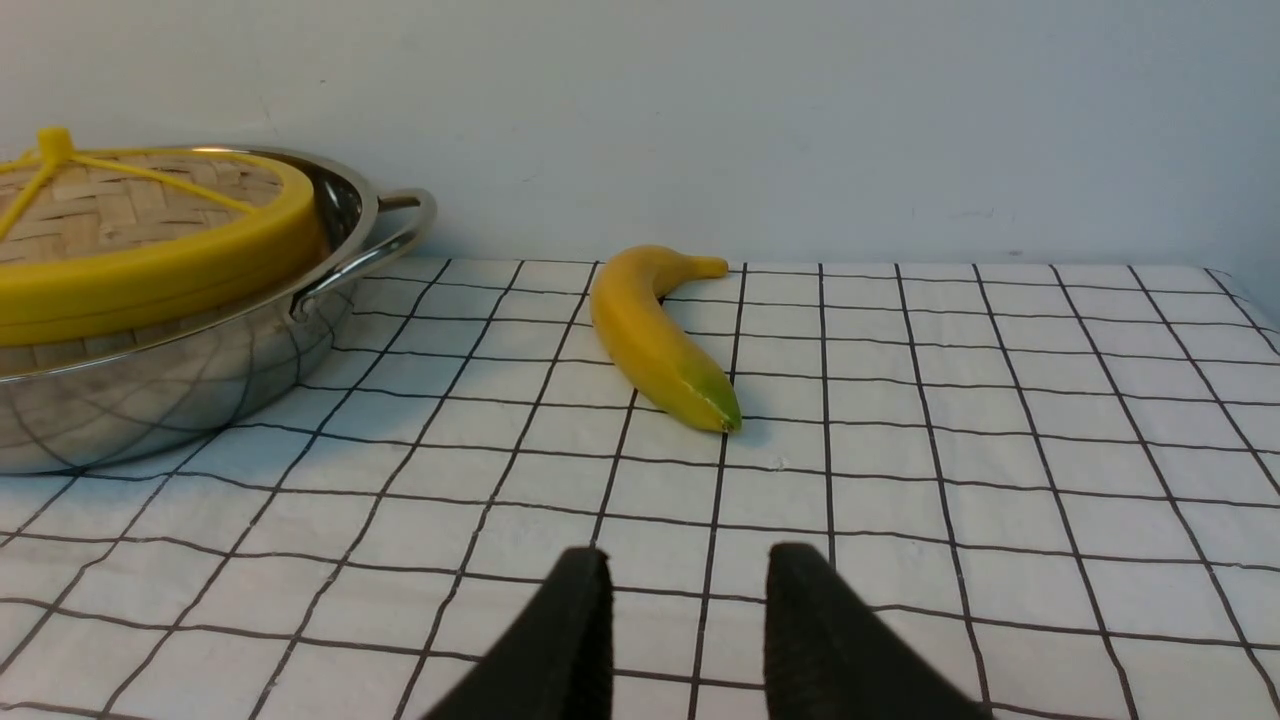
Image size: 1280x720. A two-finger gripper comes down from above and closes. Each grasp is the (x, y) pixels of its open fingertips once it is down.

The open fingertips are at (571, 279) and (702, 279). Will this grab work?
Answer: No

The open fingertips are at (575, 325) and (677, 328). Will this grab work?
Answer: Yes

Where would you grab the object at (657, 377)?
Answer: [[554, 334], [701, 336]]

